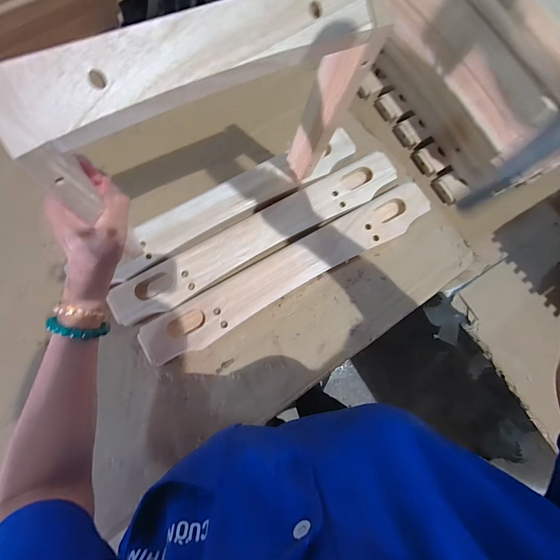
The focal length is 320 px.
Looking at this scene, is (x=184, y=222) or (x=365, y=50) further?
(x=184, y=222)

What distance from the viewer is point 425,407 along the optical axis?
1.199m

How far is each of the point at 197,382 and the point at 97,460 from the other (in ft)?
0.536

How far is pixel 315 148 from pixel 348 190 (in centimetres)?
12.2

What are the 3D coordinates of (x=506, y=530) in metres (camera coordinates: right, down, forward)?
(0.123, 0.136, 0.176)

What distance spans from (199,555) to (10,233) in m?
0.547

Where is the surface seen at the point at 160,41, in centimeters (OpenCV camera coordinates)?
(-7.7, -15.3, 20.8)

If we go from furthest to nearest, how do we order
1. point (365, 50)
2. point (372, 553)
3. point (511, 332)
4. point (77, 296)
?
point (511, 332), point (77, 296), point (365, 50), point (372, 553)

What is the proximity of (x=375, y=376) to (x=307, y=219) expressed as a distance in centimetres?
94.0

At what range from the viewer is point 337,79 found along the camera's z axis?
1.050ft

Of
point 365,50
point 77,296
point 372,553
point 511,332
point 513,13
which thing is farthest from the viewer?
point 511,332

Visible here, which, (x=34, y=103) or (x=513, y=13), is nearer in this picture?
(x=34, y=103)

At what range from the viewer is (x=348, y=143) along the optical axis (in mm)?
543

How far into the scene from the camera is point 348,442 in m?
0.260

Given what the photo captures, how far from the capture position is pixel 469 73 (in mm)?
528

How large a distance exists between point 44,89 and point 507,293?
756mm

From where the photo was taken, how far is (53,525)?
27.3 centimetres

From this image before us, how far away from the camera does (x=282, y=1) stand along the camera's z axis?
0.223 m

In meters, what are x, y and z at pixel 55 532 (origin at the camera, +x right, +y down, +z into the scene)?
(-0.184, 0.207, 0.271)

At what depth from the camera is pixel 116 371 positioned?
18.76 inches

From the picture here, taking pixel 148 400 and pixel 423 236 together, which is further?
pixel 423 236

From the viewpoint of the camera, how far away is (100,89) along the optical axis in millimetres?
201

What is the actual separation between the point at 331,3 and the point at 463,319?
1.895 ft
